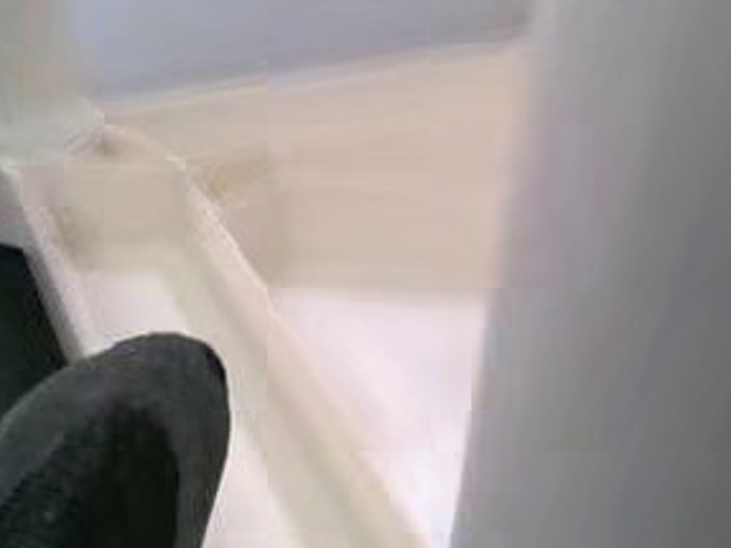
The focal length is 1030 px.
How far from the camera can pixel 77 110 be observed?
37.9cm

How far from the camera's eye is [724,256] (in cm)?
5.0

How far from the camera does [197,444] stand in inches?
3.39

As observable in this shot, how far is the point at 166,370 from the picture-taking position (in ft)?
0.28

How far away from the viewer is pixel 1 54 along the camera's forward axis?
35.9cm

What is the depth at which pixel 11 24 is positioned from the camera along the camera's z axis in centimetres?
35.6

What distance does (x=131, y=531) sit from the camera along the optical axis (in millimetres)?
76
